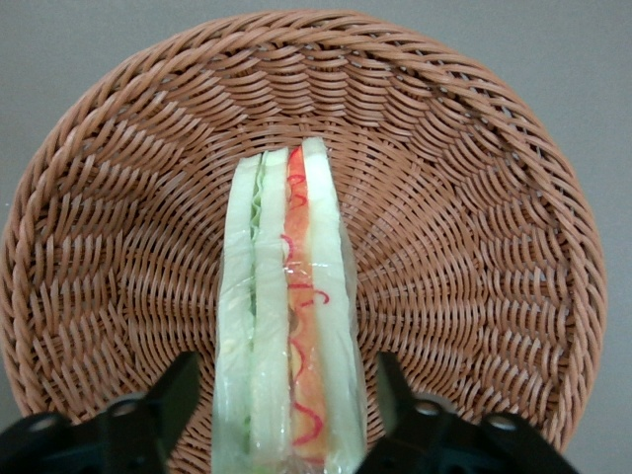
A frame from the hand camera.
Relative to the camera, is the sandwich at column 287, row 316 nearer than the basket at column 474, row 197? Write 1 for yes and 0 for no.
1
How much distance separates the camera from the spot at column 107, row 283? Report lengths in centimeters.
22.4
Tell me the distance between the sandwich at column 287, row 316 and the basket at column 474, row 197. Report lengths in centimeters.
13.0
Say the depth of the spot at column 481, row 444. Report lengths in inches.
4.0
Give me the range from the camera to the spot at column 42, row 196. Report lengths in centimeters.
17.6
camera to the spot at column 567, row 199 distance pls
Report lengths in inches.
6.8
